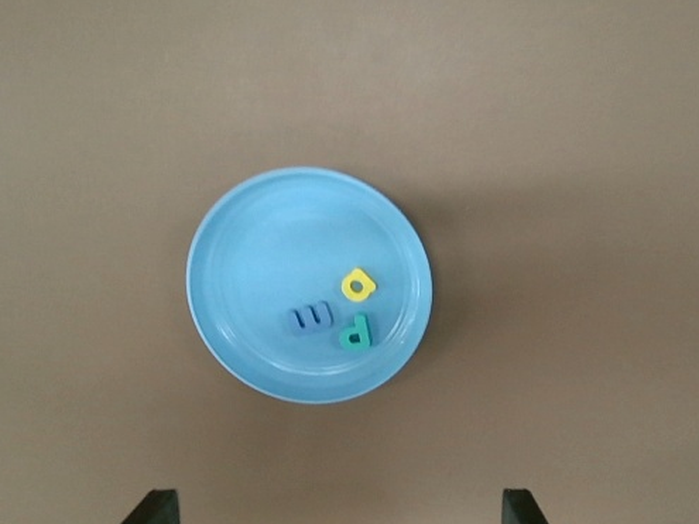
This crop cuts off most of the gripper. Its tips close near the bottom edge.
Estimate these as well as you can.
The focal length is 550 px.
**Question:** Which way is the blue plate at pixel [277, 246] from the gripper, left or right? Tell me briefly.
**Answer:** Left, no doubt.

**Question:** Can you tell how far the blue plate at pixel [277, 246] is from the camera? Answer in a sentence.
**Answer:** It's roughly 44.8 cm from the lens.

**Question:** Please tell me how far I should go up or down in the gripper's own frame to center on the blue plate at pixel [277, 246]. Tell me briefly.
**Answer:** Target offset 7.6 cm up.

